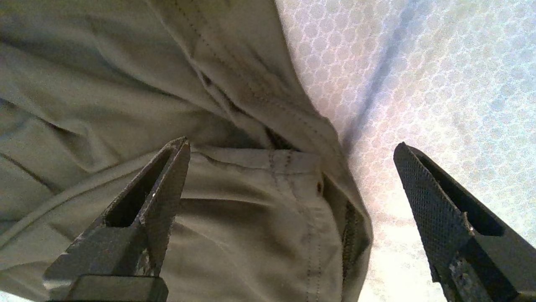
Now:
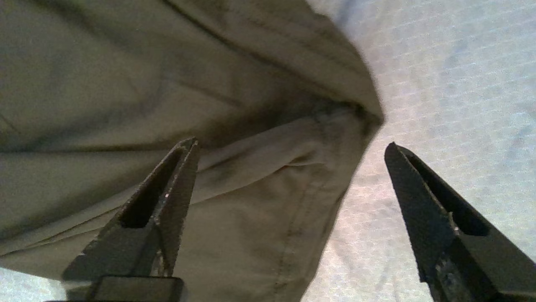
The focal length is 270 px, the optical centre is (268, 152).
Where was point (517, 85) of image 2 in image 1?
out of view
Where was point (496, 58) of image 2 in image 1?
out of view
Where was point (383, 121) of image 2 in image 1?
hidden
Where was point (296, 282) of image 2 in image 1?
out of view
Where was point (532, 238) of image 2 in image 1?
out of view
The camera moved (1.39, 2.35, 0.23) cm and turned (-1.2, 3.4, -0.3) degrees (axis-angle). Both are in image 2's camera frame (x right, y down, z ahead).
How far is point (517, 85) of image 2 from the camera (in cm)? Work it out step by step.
In image 1: out of view, so can't triangulate
Depth ≈ 15.2 cm
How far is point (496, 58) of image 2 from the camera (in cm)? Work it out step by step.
In image 1: out of view, so can't triangulate
Depth ≈ 14.8 cm
